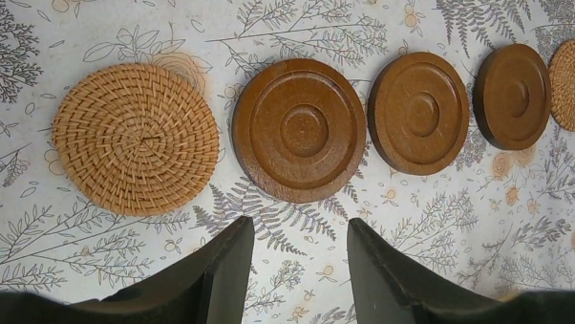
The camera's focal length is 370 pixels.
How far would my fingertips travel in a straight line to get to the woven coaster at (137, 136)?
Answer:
0.145 meters.
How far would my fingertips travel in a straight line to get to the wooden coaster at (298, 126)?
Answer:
0.148 meters.
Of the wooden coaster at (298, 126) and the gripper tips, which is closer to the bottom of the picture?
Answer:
The gripper tips.
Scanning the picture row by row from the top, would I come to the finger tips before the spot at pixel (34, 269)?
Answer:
Yes.
